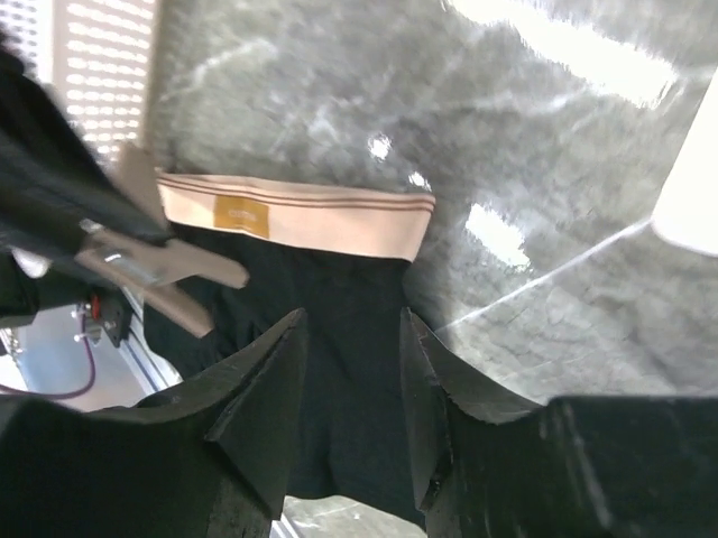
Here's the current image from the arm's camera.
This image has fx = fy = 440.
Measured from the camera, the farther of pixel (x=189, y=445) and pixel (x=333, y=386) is pixel (x=333, y=386).
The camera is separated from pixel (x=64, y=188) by 14 centimeters.
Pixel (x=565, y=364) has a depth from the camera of 20 centimeters.
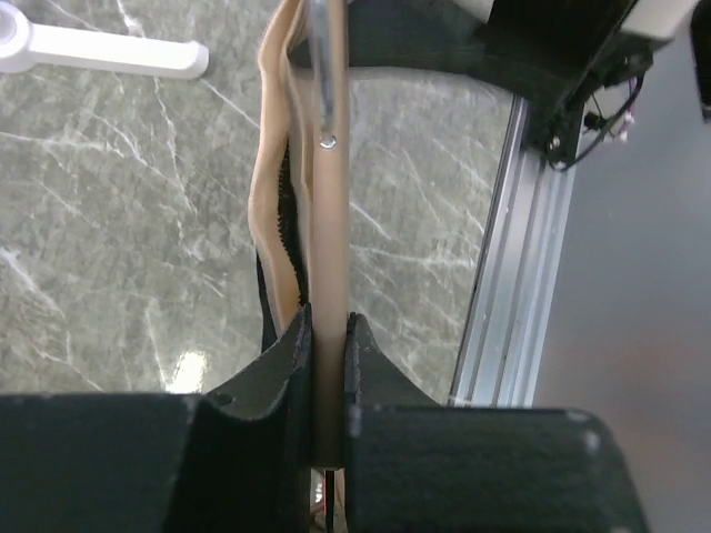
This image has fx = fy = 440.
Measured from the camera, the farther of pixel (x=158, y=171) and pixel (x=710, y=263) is pixel (x=710, y=263).
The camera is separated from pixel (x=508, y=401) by 47 centimeters.
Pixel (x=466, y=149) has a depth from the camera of 51 centimeters.
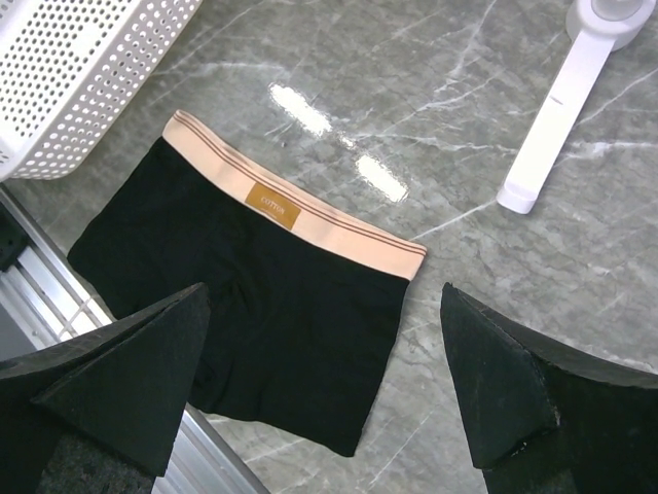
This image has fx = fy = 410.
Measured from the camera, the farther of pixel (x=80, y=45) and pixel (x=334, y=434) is pixel (x=80, y=45).
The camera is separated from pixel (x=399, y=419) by 36 centimeters.
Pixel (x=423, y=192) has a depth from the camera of 37 centimeters.
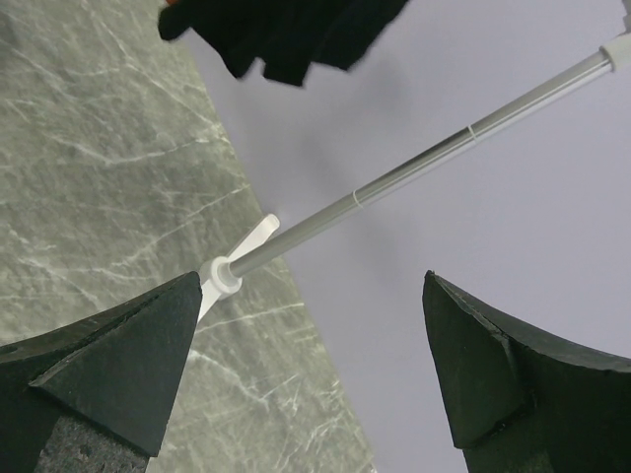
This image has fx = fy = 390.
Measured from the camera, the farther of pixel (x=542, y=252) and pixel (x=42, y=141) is pixel (x=542, y=252).
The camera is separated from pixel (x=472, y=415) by 10 centimeters.
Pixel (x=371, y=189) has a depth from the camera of 42 centimeters.
